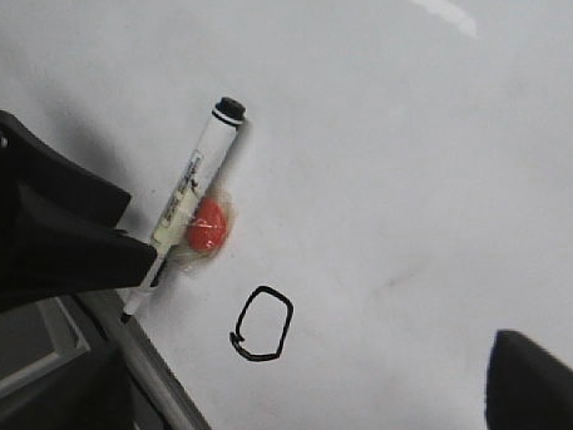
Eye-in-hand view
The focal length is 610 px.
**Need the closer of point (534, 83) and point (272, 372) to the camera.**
point (534, 83)

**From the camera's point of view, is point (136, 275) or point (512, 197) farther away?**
point (136, 275)

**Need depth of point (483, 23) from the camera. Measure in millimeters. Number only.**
233

